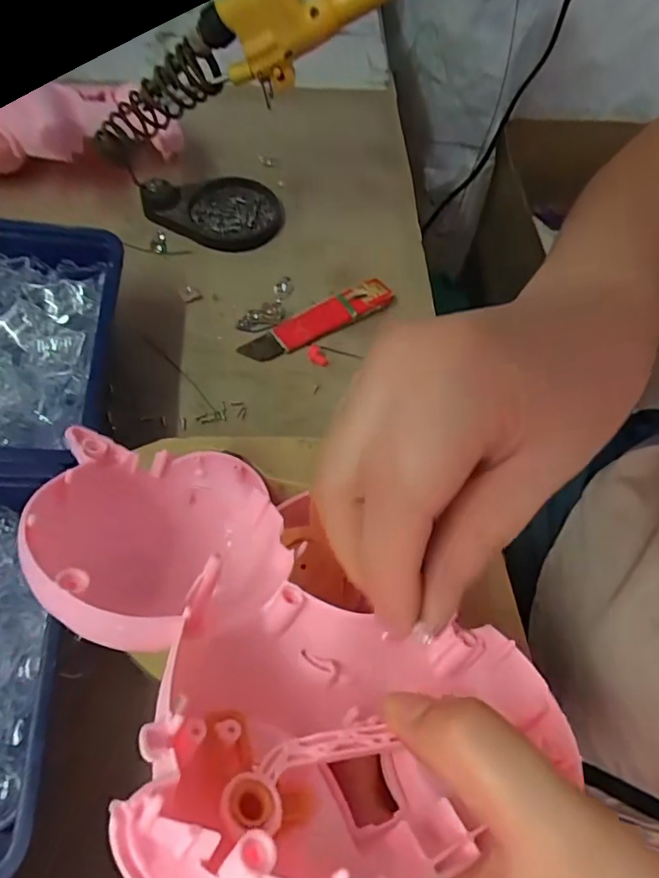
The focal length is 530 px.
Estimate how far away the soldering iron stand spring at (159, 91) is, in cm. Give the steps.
Edge pixels: (105, 154), (212, 53)
True size ≈ 8.7 cm
Size in pixels = √((212 − 105)² + (154 − 53)²) = 147 px
Depth = focal length × true size / size in pixels = 530 × 8.7 / 147 = 31.4 cm
